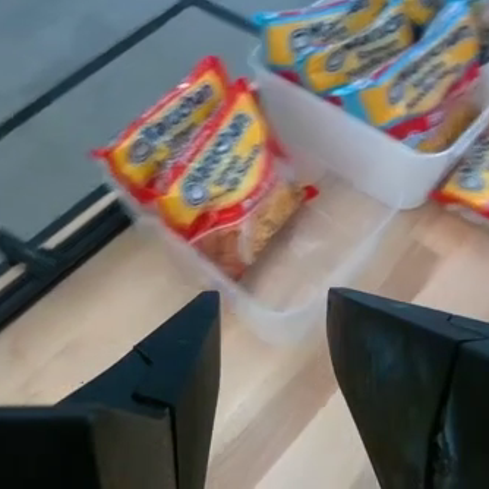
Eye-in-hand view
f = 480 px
- lateral delta fingertips to the white bin at <371, 144>
(in cm) Digits only. Count right as positive.
= 10.0
- Teleop check — nudging the hand 40cm forward, would it still be short of the white bin at <371, 144>? Reply YES or NO.
= NO
